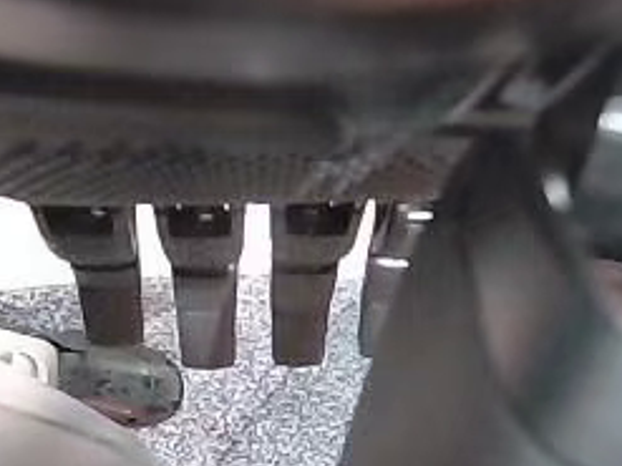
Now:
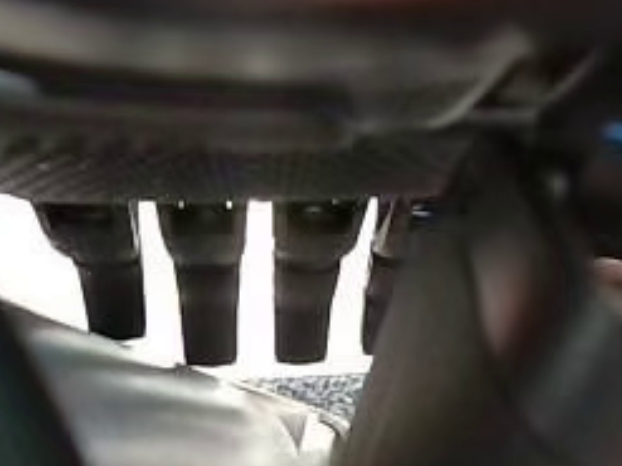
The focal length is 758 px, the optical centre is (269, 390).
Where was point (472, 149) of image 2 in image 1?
on the gripper
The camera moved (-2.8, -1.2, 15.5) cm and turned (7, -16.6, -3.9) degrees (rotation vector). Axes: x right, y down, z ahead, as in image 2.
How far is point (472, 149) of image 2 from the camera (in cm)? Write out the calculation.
Match in image 1: it moves with the camera, so can't triangulate
Depth by eye: about 6.6 cm
